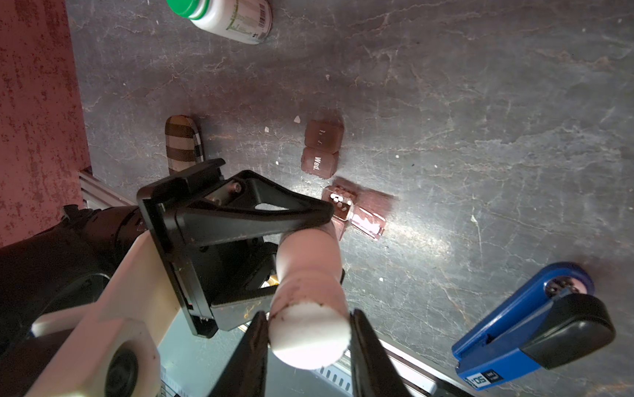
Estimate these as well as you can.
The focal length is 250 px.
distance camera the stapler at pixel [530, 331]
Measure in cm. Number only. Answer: 23.2
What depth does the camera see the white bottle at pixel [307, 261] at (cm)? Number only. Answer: 11.0
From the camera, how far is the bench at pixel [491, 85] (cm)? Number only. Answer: 22.1
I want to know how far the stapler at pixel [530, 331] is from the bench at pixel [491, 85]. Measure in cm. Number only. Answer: 20.4
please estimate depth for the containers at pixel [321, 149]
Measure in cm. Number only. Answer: 28.0
